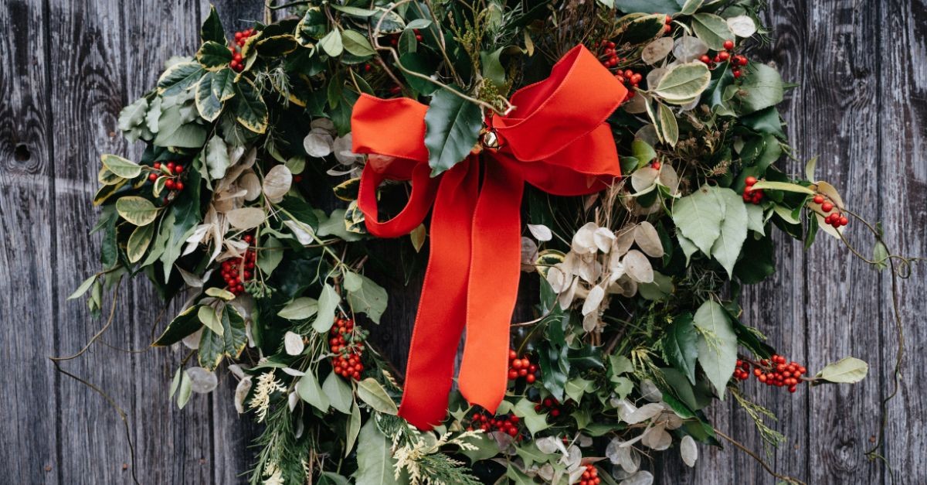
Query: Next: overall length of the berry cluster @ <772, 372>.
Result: About 5.6 cm, I think.
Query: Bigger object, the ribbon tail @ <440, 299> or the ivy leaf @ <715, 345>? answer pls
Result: The ribbon tail, in real size.
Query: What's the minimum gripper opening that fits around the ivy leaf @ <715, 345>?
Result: Somewhere near 2.9 cm.
